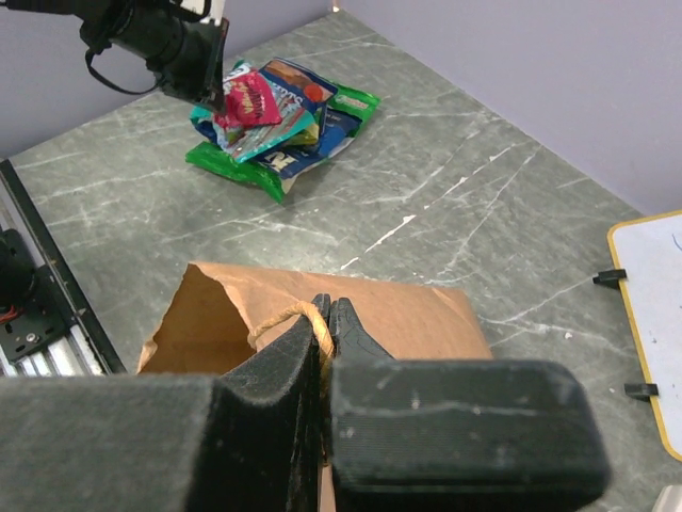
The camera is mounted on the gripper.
(1) From where this photo was taken, how far away is pixel column 402, row 124? Give it in cm. No need to be exact.
Solution: About 72 cm from the camera.
(2) Does pixel column 110, row 222 lie farther from the camera than pixel column 190, row 98?
Solution: Yes.
(3) From the camera, how far is pixel column 554, row 123? Give it in cm. No need to be exact.
Solution: 67 cm or so.
(4) Distance of pixel column 583, row 29 relative to pixel column 402, row 124? Give it in cm. No need to be exact.
Solution: I get 29 cm.
(5) So how far away from us is pixel column 583, row 29 in this picture? Give it in cm. No need to be exact.
Solution: I'd say 57 cm.
(6) How distant is pixel column 601, row 17 from pixel column 110, row 222? Give it in cm. No need to be exact.
Solution: That's roughly 73 cm.
(7) At what distance from the camera does pixel column 601, row 17 appear? Give it in cm. No need to be exact.
Solution: About 54 cm from the camera.
